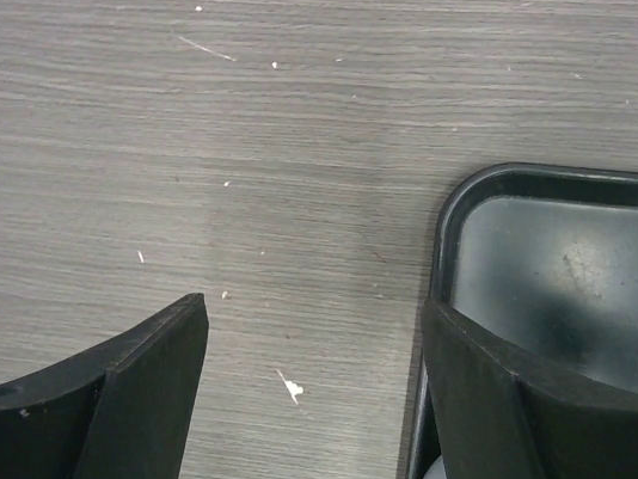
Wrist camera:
The spot at (569, 173) has a depth from the camera of 23.0 centimetres.
The spot at (190, 41) has a depth from the camera of 27.3 centimetres.
The spot at (600, 264) has a depth from the camera of 25.1 centimetres.
The spot at (511, 329) has a depth from the camera of 25.8 centimetres.
The spot at (381, 424) has a depth from the camera of 27.0 centimetres.
